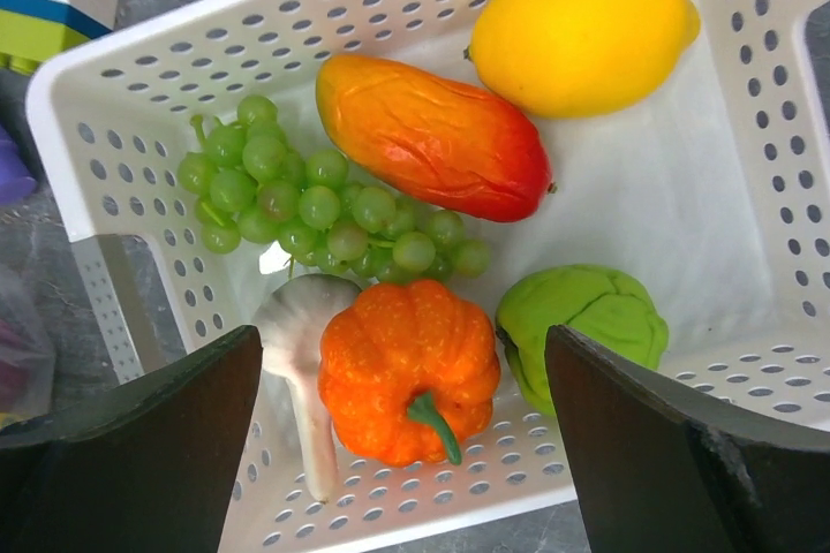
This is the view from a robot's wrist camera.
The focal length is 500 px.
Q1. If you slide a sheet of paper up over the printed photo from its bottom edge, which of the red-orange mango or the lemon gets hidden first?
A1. the red-orange mango

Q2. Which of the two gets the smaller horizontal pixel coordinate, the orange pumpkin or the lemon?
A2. the orange pumpkin

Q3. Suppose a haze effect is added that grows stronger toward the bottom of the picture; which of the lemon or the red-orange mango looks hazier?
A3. the red-orange mango

